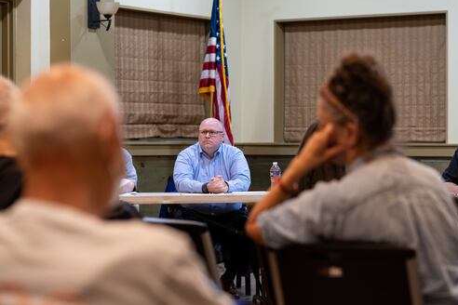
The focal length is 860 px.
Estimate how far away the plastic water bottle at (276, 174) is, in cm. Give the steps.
Edge pixels: (276, 161), (271, 185)
Physical size ≈ 18.7 cm
Size in pixels = √((276 - 271)² + (185 - 161)²) = 25 px
Distance from the camera = focal length · physical size / size in pixels = 860 · 18.7 / 25 = 643.3 cm
